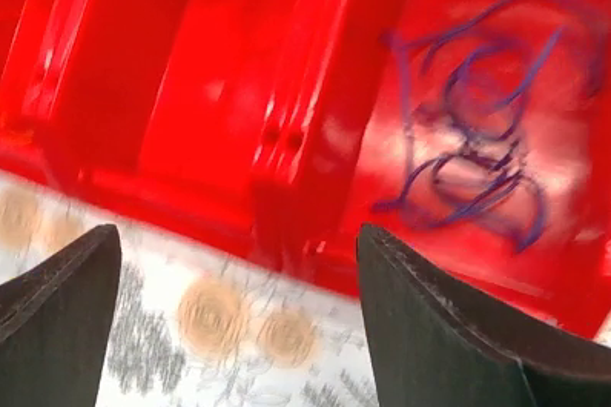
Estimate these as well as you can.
The red tray at pixel <138, 26>, relative to the gripper: left side or right side? Answer in a sentence.
Relative to the end effector, the red tray at pixel <138, 26> falls on the left.
Along the direction of approach, how far does the red tray at pixel <138, 26> lie ahead of the tips? Answer in a sentence.
Moving straight along its axis, the tool tip reaches the level of the red tray at pixel <138, 26> after 17.4 cm.
